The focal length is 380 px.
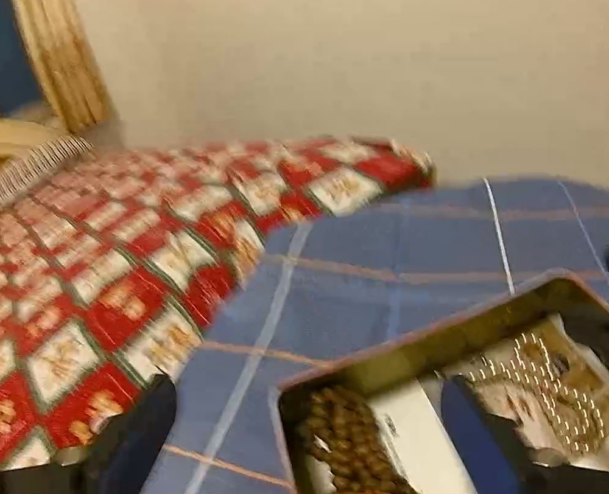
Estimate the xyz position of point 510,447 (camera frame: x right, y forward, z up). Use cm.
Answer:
(5.1, 7.3, -4.9)

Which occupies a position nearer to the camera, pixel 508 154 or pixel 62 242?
pixel 62 242

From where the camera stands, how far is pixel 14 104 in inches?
59.70

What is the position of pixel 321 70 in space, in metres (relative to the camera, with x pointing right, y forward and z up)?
(0.071, 1.497, 0.765)

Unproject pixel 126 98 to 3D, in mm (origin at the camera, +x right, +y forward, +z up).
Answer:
(-1102, 2028, 949)

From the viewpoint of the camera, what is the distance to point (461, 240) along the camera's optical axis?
319mm

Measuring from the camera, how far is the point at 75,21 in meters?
1.568

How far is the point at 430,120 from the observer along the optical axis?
134.2cm

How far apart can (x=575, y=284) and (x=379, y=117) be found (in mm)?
1410

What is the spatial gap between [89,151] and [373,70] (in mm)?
1332

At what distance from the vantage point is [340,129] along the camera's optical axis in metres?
1.624

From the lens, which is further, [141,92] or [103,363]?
[141,92]

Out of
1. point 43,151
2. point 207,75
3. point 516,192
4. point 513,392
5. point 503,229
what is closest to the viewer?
point 513,392

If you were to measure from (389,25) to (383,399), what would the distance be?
4.525 ft

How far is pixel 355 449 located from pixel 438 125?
139.2 cm

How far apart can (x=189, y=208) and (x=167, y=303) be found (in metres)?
0.201

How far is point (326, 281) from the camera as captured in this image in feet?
1.001

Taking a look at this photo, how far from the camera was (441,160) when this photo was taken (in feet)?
4.651

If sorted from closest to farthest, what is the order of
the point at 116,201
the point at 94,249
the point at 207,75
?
the point at 94,249 → the point at 116,201 → the point at 207,75

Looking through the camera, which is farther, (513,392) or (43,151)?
(43,151)

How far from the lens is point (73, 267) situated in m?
0.483

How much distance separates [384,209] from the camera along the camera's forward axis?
1.216 ft

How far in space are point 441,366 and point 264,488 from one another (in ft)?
0.431
